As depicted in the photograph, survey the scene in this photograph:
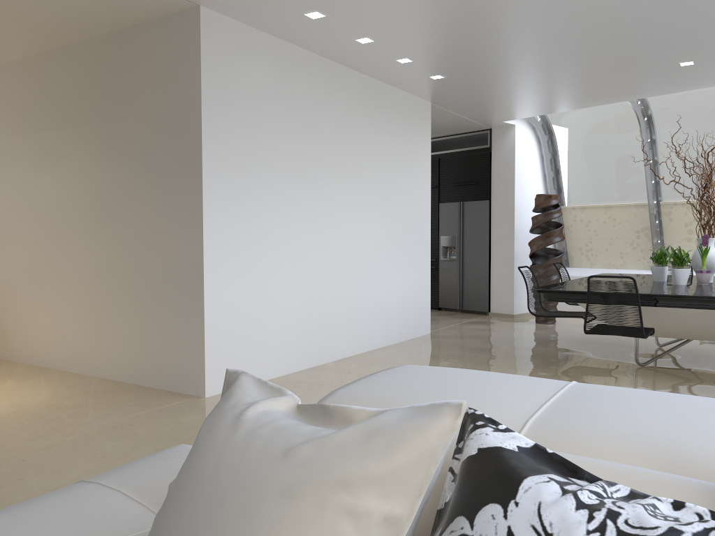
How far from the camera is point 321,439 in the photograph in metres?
0.86

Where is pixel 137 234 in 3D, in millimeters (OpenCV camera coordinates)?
(-1775, -268, 5004)

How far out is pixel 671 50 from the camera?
564cm

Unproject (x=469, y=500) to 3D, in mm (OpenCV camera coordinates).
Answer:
(140, 292, 775)

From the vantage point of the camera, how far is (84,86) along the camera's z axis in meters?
5.32

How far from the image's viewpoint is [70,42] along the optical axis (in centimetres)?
536

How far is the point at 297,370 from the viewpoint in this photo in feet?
18.3

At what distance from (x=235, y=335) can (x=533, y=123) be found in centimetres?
641

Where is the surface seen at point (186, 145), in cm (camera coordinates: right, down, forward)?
(-128, -92, 466)

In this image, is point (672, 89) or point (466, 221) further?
point (466, 221)

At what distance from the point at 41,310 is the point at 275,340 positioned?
2317 millimetres

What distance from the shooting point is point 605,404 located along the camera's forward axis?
1223 millimetres

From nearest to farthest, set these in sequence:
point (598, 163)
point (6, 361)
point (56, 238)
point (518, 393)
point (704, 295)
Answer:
point (518, 393) < point (704, 295) < point (56, 238) < point (6, 361) < point (598, 163)

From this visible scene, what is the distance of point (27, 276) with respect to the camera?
590cm

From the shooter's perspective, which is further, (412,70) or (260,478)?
(412,70)

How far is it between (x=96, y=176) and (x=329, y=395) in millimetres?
4574

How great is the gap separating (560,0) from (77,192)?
4218mm

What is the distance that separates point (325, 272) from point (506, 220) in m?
4.39

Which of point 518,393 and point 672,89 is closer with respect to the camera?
point 518,393

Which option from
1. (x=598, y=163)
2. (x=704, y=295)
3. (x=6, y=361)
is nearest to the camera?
(x=704, y=295)

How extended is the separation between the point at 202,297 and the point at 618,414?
3850mm

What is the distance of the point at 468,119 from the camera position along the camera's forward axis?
348 inches

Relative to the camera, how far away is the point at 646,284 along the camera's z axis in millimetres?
5831
